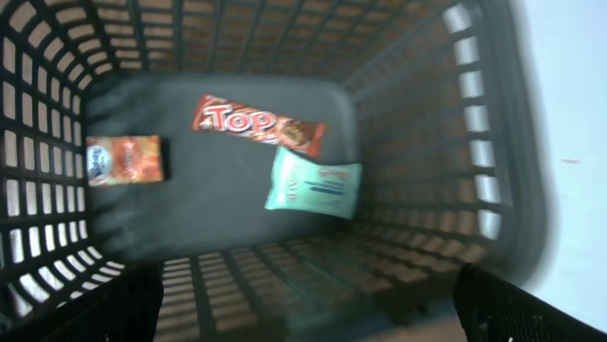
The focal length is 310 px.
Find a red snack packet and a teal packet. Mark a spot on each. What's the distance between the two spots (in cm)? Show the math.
Red snack packet: pixel (222, 115), depth ≈ 39.6 cm
Teal packet: pixel (315, 188), depth ≈ 42.7 cm
Offset across the image ≈ 15.4 cm
Depth offset = 42.7 - 39.6 = 3.1 cm
Total distance = √(offset across the image² + depth offset²) = √(15.4² + 3.1²) = 15.7 cm
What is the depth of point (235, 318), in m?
0.210
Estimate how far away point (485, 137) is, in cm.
29.8
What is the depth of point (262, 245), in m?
0.396
